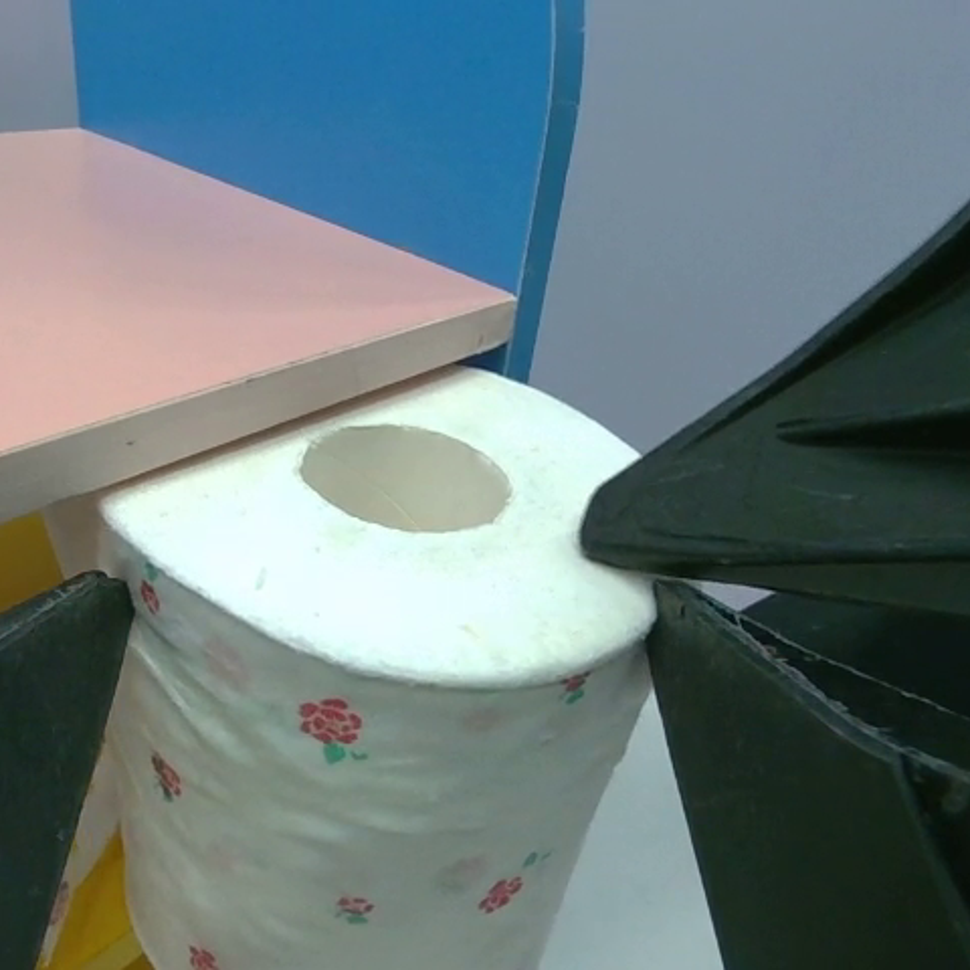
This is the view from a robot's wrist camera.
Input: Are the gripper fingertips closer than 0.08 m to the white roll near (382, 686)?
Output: Yes.
